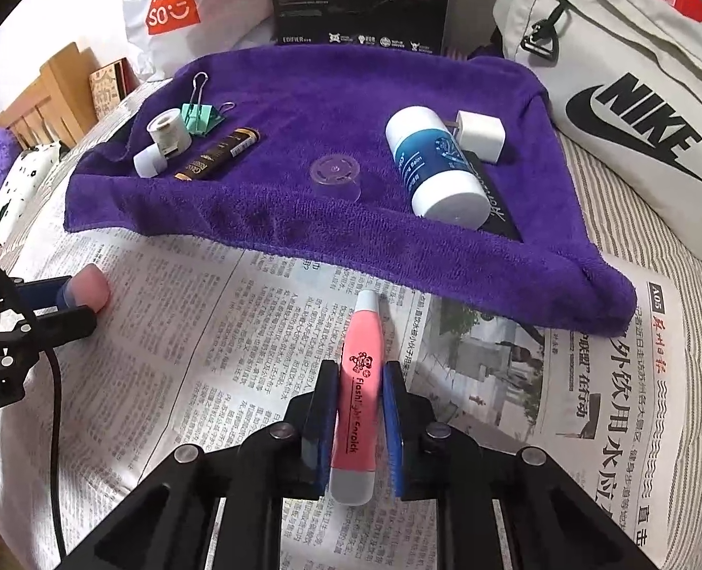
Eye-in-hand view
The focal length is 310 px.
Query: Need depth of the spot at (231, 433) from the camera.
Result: 11.3 centimeters
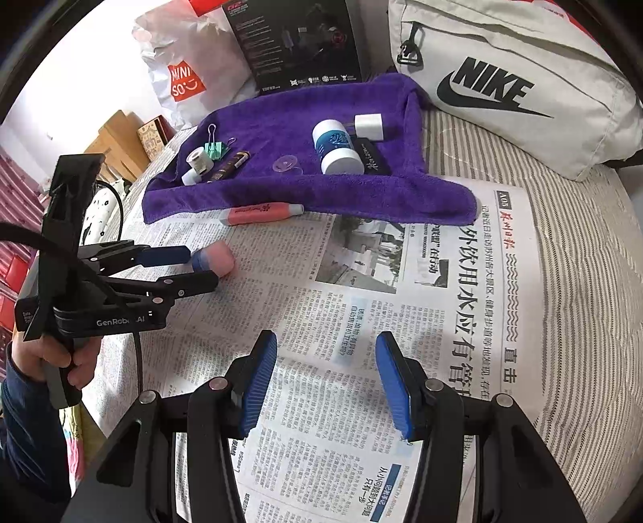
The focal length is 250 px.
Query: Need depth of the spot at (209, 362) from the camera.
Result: 16.8 centimeters
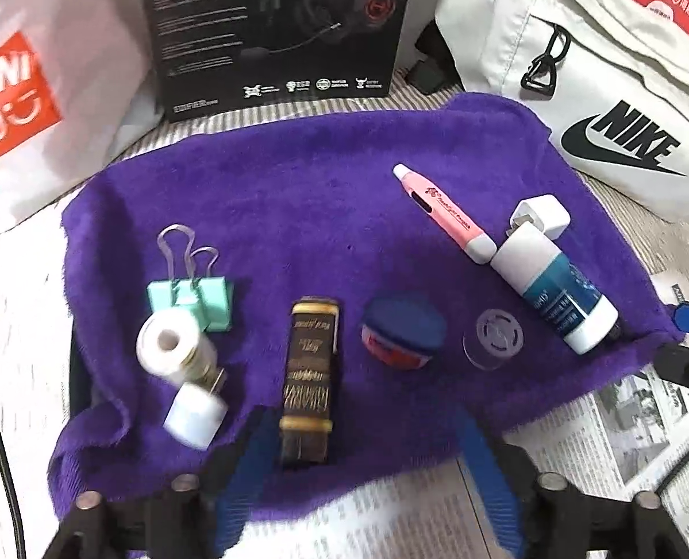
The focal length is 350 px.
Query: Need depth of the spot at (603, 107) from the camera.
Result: 21.2 centimeters
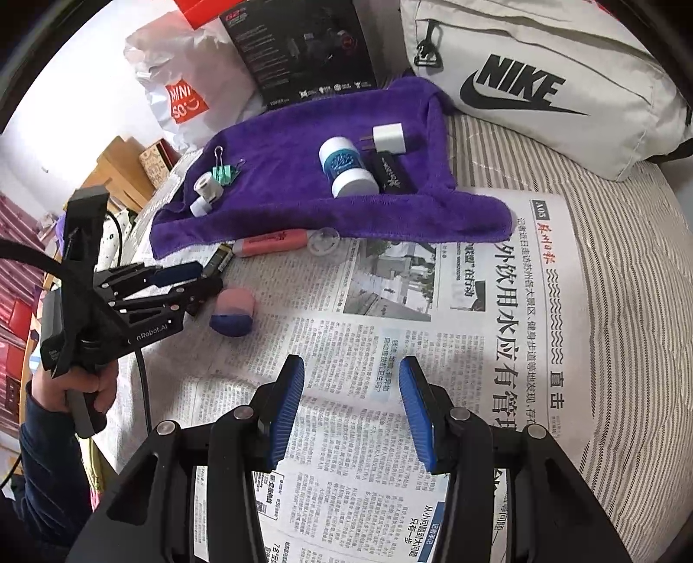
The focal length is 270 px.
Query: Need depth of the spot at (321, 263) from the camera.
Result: 21.0 centimeters
